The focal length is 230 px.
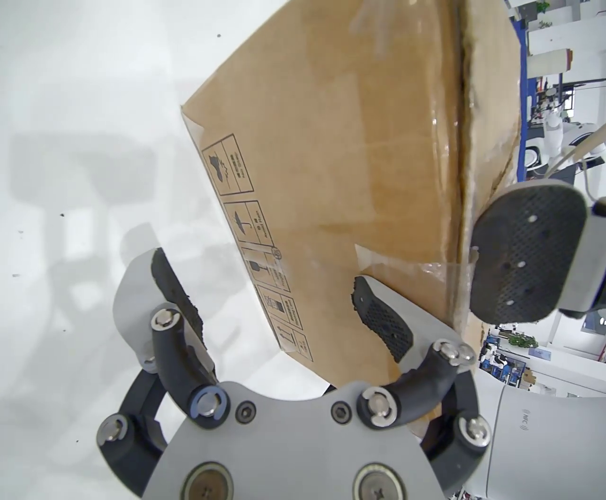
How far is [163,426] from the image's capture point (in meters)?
0.170

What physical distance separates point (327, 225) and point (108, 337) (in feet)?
0.509

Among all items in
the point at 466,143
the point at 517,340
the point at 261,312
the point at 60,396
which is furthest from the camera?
the point at 517,340

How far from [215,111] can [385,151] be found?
103 millimetres

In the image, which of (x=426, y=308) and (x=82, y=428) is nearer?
(x=426, y=308)

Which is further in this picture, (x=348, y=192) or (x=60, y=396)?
(x=60, y=396)

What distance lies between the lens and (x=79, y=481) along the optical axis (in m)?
0.132

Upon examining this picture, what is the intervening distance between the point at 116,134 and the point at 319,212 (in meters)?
0.132

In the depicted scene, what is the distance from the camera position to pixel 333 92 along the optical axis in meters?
0.076

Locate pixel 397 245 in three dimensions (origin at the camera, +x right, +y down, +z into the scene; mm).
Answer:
(42, -4, 92)

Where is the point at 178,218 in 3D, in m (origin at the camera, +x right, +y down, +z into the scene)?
(-0.083, -0.026, 0.161)

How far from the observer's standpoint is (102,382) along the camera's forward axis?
0.458 ft

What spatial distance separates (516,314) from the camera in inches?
3.57

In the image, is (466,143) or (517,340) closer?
(466,143)

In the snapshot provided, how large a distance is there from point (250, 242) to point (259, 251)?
0.010 metres

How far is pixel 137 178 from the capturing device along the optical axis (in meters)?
0.141

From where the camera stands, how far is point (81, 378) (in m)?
0.132

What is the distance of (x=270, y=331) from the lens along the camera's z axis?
0.759ft

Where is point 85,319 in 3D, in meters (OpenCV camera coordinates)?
(-0.127, 0.039, 0.131)

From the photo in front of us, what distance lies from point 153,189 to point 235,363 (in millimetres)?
162

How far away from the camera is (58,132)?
0.366 feet

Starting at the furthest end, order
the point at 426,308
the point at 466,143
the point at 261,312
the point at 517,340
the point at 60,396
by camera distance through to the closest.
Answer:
the point at 517,340 > the point at 261,312 > the point at 60,396 > the point at 426,308 > the point at 466,143

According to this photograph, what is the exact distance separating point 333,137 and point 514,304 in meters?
0.101
